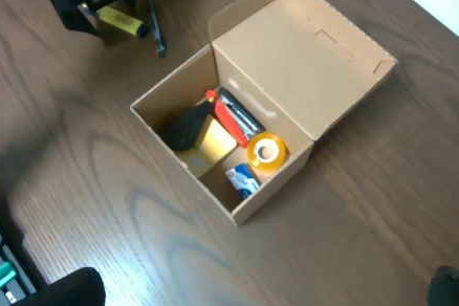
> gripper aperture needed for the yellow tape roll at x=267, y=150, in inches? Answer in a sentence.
A gripper closing on the yellow tape roll at x=267, y=150 needs an opening of about 2.1 in.
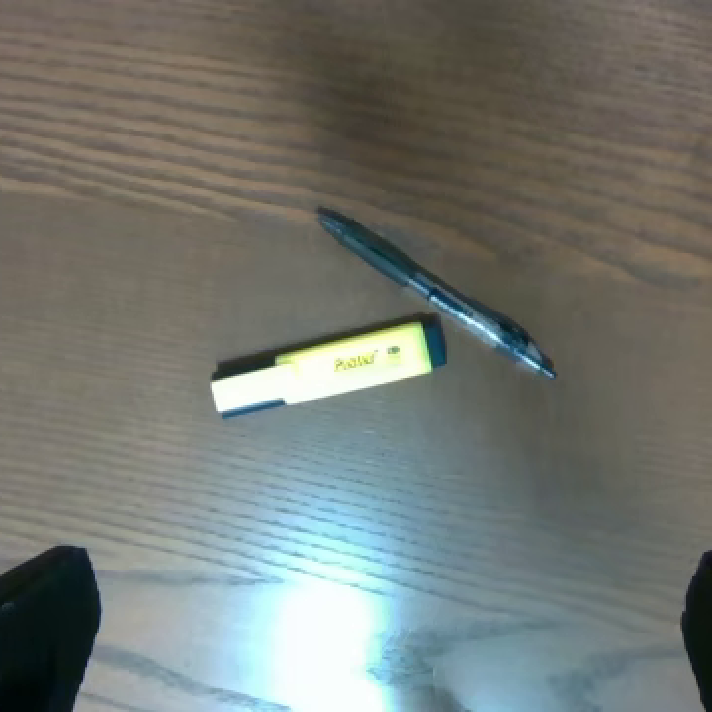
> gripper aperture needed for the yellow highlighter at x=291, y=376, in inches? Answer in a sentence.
A gripper closing on the yellow highlighter at x=291, y=376 needs an opening of about 1.0 in.
